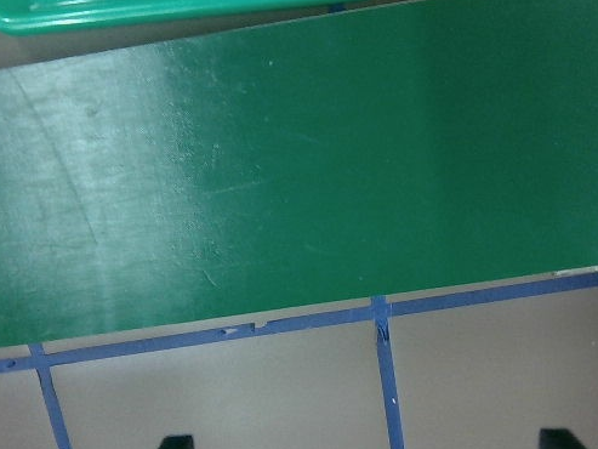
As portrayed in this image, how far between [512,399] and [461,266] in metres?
0.148

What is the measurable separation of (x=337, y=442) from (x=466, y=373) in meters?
0.106

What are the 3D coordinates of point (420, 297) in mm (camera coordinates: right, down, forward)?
(83, 50, 382)

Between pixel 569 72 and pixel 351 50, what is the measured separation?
11.2cm

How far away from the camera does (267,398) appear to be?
40.5 cm

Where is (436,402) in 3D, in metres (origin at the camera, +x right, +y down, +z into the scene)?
(0.098, 0.127, 0.397)

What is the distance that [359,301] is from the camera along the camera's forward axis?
385mm

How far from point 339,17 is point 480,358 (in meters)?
0.247

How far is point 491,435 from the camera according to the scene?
399mm

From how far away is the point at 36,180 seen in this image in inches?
12.35

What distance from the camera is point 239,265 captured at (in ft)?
1.030

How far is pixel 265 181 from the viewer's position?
1.002 ft

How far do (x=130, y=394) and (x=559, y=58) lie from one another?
1.156 ft

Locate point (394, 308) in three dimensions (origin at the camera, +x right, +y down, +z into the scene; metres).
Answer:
(0.066, 0.058, 0.385)

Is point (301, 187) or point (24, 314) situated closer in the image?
point (301, 187)

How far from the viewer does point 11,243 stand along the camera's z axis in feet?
1.053

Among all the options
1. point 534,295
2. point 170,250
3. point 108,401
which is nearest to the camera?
point 170,250

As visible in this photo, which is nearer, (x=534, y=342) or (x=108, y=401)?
(x=534, y=342)

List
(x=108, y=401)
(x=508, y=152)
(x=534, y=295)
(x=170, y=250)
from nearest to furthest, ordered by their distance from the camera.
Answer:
1. (x=508, y=152)
2. (x=170, y=250)
3. (x=534, y=295)
4. (x=108, y=401)

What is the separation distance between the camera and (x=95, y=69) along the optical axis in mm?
300

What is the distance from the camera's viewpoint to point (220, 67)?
29.6cm

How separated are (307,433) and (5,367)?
8.79 inches

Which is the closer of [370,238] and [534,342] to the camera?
[370,238]
